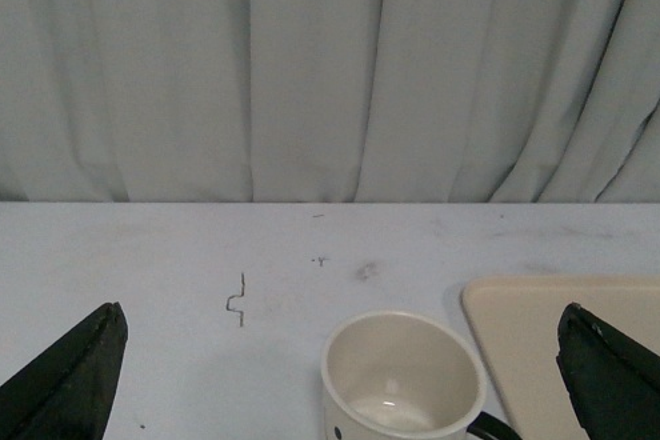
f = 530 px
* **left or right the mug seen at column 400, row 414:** Right
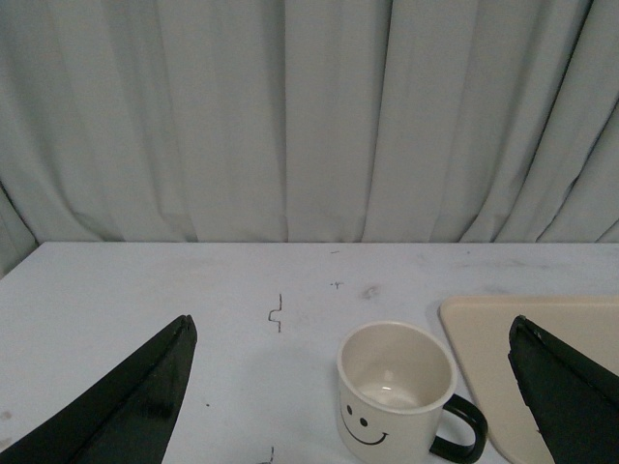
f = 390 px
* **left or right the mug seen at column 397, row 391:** Right
